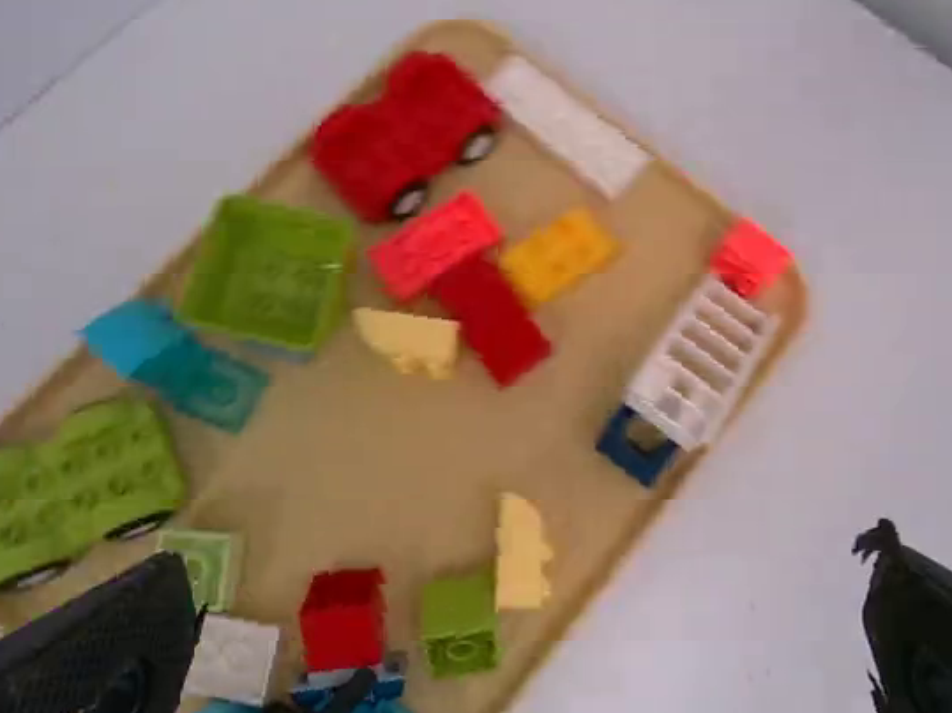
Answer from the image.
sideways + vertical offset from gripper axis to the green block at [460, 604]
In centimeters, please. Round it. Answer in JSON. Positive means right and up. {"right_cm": -3, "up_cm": -17}
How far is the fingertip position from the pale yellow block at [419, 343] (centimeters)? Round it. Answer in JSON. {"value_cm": 23}
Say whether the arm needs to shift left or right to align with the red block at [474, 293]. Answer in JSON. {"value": "left"}
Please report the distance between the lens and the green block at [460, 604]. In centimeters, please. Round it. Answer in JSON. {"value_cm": 30}
